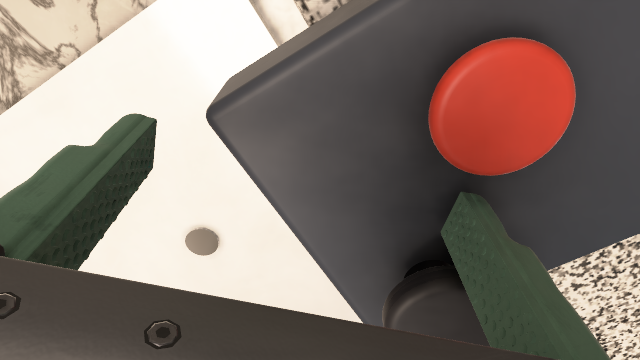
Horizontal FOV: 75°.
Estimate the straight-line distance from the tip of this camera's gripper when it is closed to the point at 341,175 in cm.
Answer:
1.4

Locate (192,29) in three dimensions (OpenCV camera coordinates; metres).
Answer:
(-0.301, -0.356, 0.982)

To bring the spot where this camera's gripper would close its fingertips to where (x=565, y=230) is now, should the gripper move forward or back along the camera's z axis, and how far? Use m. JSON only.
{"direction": "forward", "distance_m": 0.021}

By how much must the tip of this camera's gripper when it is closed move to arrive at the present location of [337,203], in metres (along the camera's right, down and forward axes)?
(0.011, 0.010, 0.014)

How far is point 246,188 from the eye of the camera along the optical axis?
1190 mm

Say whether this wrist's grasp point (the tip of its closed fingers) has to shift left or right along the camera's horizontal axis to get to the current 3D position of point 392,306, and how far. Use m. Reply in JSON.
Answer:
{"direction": "right", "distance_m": 0.032}

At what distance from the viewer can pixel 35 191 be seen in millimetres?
92

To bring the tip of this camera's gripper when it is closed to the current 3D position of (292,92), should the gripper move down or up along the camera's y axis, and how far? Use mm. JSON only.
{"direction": "up", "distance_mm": 30}

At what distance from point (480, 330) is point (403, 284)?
3.5 centimetres

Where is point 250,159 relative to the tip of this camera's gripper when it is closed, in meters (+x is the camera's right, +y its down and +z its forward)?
(-0.023, -0.008, 0.004)

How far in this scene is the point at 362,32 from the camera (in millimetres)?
135

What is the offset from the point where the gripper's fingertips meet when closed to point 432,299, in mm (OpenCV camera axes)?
(45, 44, 1)

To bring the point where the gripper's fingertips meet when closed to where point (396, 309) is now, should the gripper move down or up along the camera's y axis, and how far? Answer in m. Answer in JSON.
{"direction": "down", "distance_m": 0.049}

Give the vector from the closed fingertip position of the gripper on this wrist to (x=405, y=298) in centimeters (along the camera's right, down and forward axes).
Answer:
(3.6, 4.5, 0.3)

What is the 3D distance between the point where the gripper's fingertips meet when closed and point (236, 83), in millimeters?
47

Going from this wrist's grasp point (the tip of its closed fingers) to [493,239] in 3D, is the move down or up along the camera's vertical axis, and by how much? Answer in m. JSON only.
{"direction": "down", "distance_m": 0.019}

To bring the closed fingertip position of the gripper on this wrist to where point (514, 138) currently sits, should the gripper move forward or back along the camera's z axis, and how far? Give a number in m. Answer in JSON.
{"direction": "back", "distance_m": 0.023}

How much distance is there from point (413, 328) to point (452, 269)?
1.09 inches

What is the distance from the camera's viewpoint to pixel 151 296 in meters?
0.061
